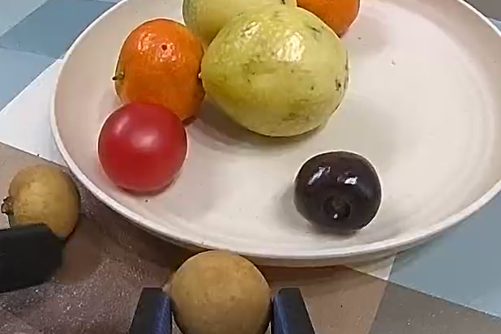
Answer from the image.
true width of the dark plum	30 mm.
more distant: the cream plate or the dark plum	The cream plate.
